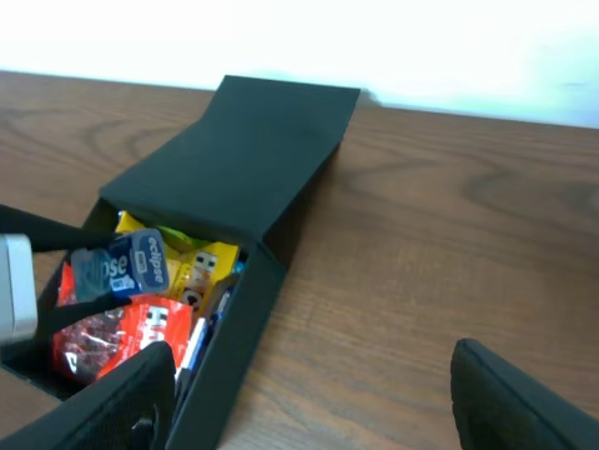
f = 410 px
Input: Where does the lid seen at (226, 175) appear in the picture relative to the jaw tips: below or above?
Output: The lid seen at (226, 175) appears above the jaw tips in the picture.
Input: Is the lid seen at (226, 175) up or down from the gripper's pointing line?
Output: It's down in the gripper's frame.
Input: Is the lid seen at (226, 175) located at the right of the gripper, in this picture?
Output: no
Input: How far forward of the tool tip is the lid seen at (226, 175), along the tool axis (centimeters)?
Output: It's 33.7 centimeters.
